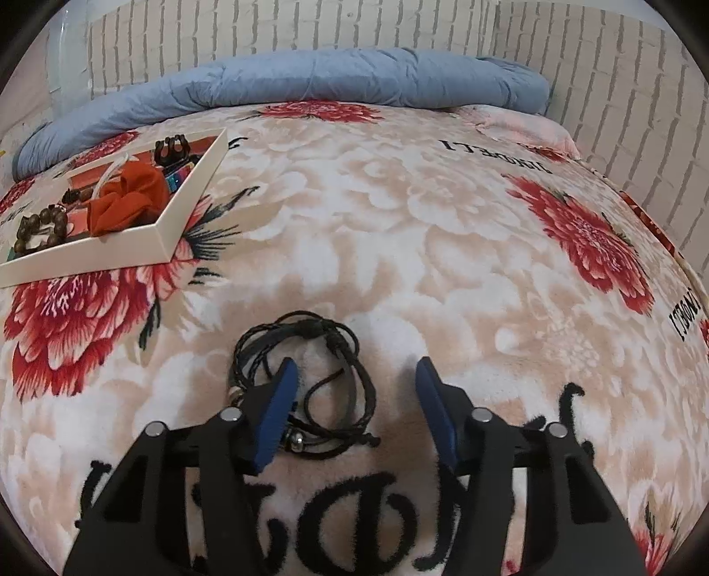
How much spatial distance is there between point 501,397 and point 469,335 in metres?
0.040

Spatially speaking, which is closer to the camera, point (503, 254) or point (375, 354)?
point (375, 354)

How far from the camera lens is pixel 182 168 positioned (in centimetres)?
22.2

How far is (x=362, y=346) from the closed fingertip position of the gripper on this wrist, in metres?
0.010

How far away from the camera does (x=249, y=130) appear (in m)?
0.360

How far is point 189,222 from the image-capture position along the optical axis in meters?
0.200

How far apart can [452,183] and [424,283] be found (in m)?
0.171

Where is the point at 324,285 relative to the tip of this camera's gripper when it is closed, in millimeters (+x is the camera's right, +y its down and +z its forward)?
(-19, -40, 29)

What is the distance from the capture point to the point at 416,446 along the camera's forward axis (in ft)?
0.325

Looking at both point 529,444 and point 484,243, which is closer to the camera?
point 529,444

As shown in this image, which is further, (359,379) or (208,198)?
(208,198)

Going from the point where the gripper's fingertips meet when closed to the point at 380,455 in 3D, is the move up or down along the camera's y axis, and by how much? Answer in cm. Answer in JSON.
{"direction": "down", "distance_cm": 3.0}

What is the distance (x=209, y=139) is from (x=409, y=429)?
0.390 meters

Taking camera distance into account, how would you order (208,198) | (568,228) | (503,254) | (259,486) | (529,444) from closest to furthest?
(529,444)
(259,486)
(503,254)
(208,198)
(568,228)

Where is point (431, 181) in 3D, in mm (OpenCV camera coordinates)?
(81, -115, 266)

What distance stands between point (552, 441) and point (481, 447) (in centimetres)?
2.3

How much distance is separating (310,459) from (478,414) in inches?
2.66

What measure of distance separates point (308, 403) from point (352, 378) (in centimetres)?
2.2

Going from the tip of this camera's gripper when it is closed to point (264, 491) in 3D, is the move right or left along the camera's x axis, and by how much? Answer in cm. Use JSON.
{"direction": "left", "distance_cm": 3.8}

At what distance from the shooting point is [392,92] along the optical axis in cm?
56.8

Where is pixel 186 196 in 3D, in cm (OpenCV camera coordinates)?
(-14.1, -7.8, 18.7)

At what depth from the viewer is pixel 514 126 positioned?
54.4 centimetres

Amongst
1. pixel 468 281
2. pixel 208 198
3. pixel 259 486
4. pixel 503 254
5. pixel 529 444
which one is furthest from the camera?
pixel 208 198

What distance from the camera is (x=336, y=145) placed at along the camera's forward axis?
1.016 ft

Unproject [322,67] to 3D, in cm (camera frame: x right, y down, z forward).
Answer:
(-8.4, -57.0, 52.2)

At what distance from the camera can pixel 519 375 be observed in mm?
125

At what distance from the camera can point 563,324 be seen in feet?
0.500
